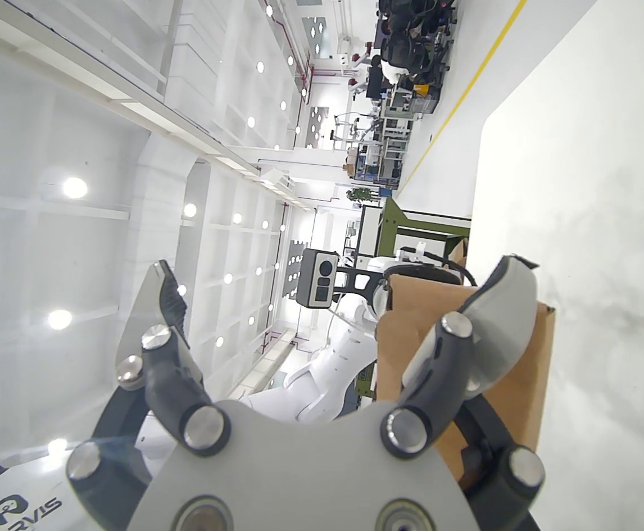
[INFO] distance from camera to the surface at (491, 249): 0.469 m
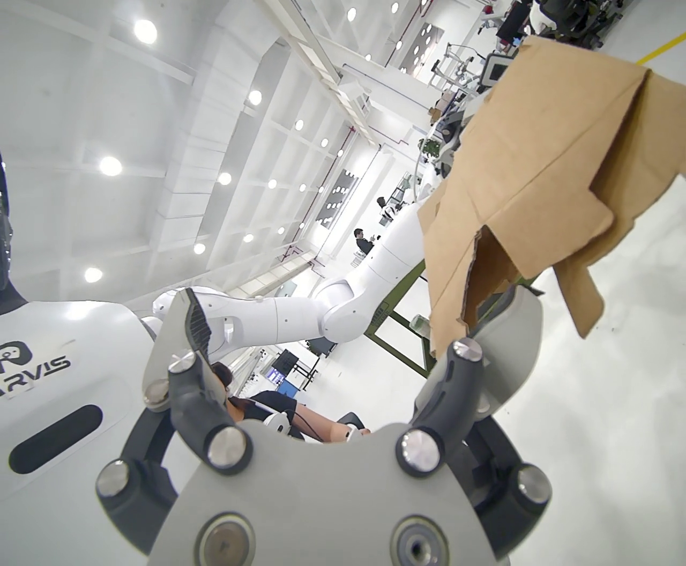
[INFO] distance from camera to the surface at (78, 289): 3.366 m
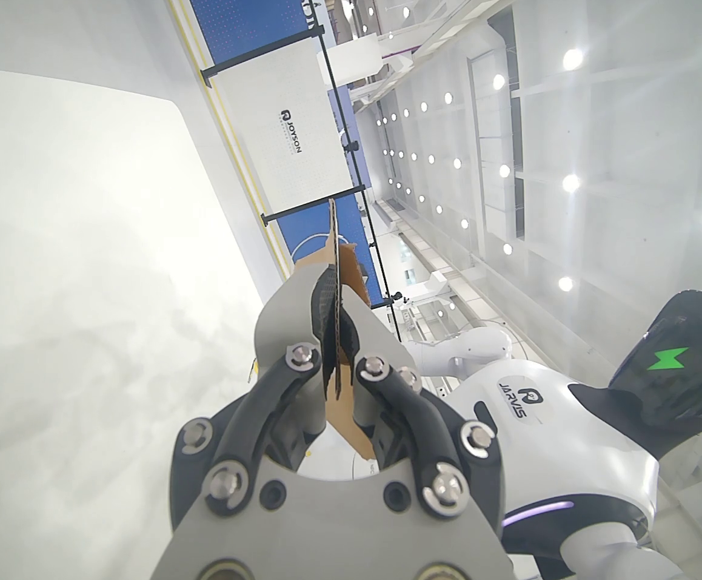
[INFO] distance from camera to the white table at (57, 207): 0.287 m
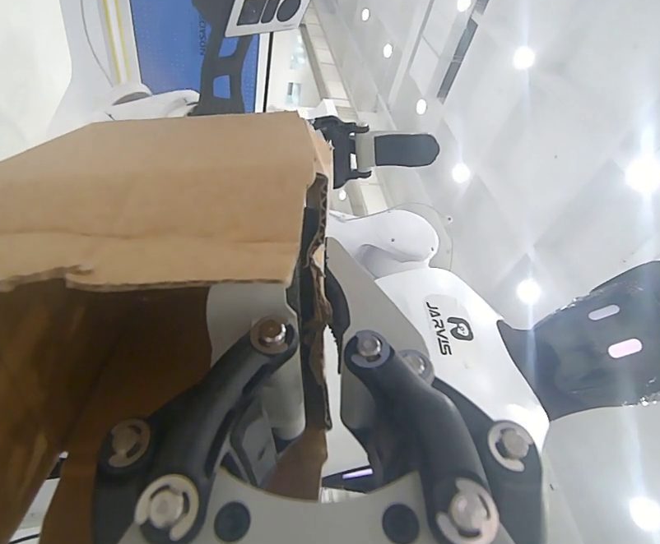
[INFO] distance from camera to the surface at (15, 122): 0.425 m
